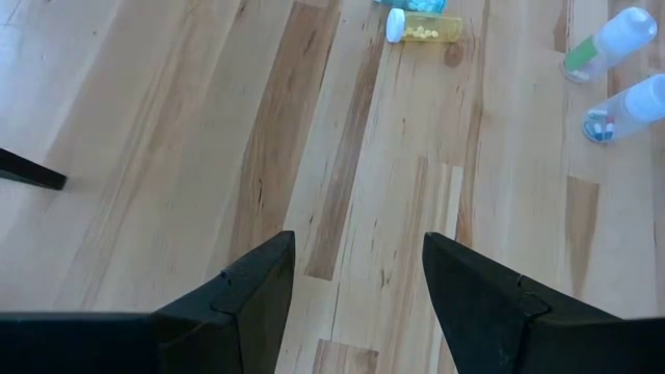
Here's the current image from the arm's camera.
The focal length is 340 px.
1. Excluding the object nearer the right edge of the view, which one remains, the white-capped bottle at <629, 31> or the yellow bottle at <411, 26>?
a: the yellow bottle
b: the white-capped bottle
a
2. When laying out callouts, which side of the cap at <645, 98>, right or left, is nearer the gripper?
a: right
b: left
b
3. When a scanner sweeps this picture from top to bottom, does it reach the white-capped bottle at <629, 31> later than the cap at <645, 98>?
a: no
b: yes
a
4. If you widened the canvas to add room next to the white-capped bottle at <629, 31> on the side away from the yellow bottle at <411, 26>, which edge would you extend, right or left?
a: left
b: right
b
5. When the gripper slides sideways to push the cap at <645, 98>, which side of the gripper trails, right or left, from the camera's view?
a: left
b: right
a
